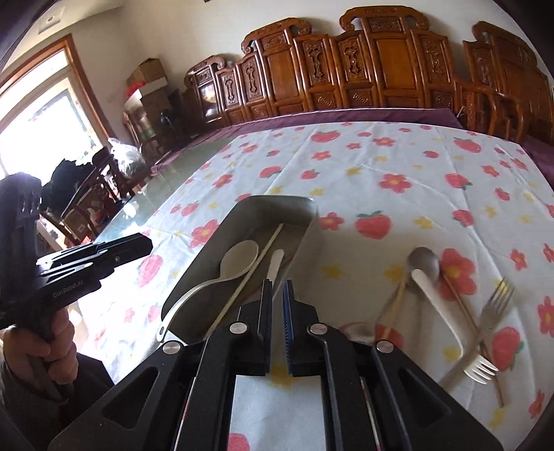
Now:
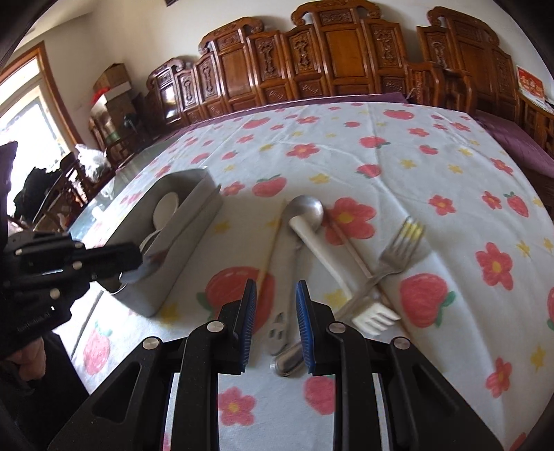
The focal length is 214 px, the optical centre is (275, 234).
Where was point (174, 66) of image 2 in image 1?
[214, 64]
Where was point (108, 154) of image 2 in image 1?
[143, 150]
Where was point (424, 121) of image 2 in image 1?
[491, 156]
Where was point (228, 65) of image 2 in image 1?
[273, 66]
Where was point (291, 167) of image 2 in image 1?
[391, 203]
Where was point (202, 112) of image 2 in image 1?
[245, 113]
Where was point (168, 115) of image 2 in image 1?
[207, 114]
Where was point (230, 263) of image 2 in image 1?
[352, 318]
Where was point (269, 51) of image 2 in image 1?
[318, 55]
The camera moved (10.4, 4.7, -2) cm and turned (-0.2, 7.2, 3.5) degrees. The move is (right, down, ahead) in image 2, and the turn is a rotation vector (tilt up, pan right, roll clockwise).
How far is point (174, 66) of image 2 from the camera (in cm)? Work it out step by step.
Match in image 1: (214, 64)
Lens distortion: too large to triangulate
Depth by eye ≈ 115.4 cm
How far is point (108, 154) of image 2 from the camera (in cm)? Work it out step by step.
Match in image 1: (143, 150)
Lens distortion: too large to triangulate
Depth by eye ≈ 127.8 cm
